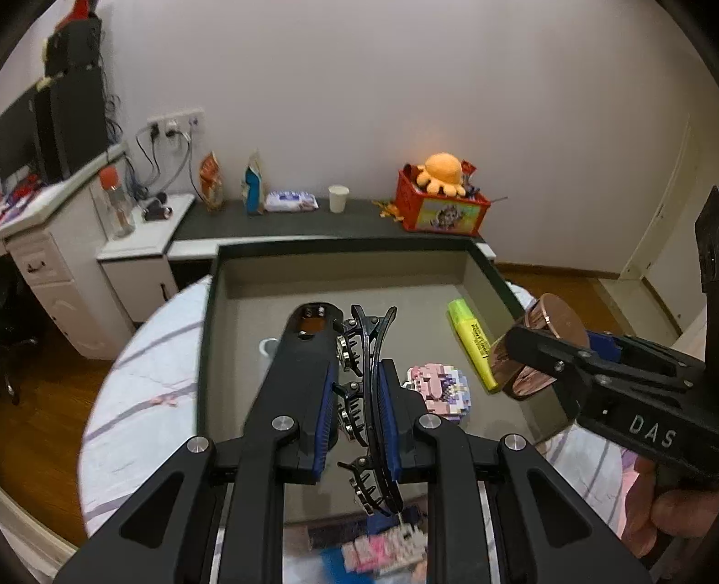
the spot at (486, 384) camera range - 23 centimeters
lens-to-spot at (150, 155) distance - 78 centimeters
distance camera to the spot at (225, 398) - 19 centimeters
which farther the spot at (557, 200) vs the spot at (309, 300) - The spot at (557, 200)
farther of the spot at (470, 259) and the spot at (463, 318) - The spot at (470, 259)
